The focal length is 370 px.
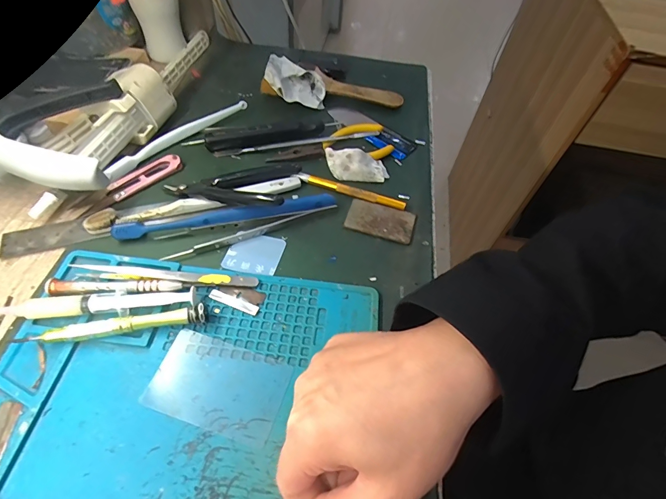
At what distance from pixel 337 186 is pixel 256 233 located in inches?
3.61

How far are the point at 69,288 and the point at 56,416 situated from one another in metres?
0.088

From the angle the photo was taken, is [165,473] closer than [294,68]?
Yes

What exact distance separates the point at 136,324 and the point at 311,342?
0.393ft

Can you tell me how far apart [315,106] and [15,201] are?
0.305 metres

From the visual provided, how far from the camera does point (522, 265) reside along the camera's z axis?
21.1 centimetres

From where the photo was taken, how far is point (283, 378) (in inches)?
9.87

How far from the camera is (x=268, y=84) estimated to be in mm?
418

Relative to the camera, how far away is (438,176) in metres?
1.622

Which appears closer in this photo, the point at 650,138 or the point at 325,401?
the point at 325,401

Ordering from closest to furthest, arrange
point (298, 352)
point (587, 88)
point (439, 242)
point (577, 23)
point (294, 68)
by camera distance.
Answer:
point (298, 352)
point (294, 68)
point (587, 88)
point (577, 23)
point (439, 242)

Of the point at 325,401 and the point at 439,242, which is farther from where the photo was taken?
the point at 439,242

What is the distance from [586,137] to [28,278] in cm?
78.7

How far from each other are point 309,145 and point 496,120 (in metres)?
0.882

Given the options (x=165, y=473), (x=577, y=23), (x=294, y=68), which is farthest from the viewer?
(x=577, y=23)

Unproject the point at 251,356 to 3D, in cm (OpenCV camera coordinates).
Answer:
(-5.7, 7.5, 25.8)

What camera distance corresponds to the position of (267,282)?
0.964 ft

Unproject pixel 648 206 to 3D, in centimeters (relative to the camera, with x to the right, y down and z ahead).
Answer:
(21.9, -3.0, 25.7)

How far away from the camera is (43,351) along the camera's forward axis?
247 mm

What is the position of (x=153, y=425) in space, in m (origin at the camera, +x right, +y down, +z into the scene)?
(-0.111, 0.109, 0.229)

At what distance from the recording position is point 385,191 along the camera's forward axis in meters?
0.365

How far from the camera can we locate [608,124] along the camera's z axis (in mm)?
611

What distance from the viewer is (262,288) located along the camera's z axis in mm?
291
